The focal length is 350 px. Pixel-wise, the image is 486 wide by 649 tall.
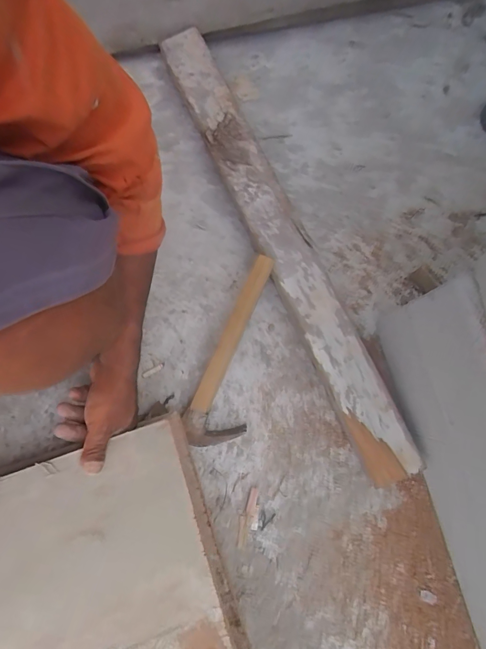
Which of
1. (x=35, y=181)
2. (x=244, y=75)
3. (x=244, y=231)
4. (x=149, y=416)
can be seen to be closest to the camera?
(x=35, y=181)

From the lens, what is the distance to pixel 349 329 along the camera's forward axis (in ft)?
1.468

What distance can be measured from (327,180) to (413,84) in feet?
0.786

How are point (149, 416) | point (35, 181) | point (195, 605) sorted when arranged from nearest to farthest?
point (35, 181), point (195, 605), point (149, 416)

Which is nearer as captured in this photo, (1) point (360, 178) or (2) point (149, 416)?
(2) point (149, 416)

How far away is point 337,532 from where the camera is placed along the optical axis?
0.448 metres

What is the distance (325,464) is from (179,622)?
0.238 metres

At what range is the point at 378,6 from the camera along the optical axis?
0.594 m

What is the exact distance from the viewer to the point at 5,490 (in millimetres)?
373

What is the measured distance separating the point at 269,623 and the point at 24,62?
573 millimetres

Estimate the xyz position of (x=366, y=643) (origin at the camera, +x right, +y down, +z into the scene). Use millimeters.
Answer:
(151, 390, 421)

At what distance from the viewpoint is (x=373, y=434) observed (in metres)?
0.425

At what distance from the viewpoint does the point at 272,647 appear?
16.64 inches

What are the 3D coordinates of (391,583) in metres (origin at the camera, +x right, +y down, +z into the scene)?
(0.187, 0.326, 0.434)

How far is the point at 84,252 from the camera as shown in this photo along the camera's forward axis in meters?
0.160

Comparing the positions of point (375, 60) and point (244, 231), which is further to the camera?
point (375, 60)

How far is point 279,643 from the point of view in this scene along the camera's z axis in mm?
422

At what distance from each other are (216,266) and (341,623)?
0.491 metres

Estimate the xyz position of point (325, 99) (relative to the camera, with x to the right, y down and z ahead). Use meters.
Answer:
(0.135, -0.369, 0.566)

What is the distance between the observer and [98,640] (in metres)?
0.342

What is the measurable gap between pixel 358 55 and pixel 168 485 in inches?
28.72

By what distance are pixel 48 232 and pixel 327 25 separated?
2.241ft

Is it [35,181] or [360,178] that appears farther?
[360,178]
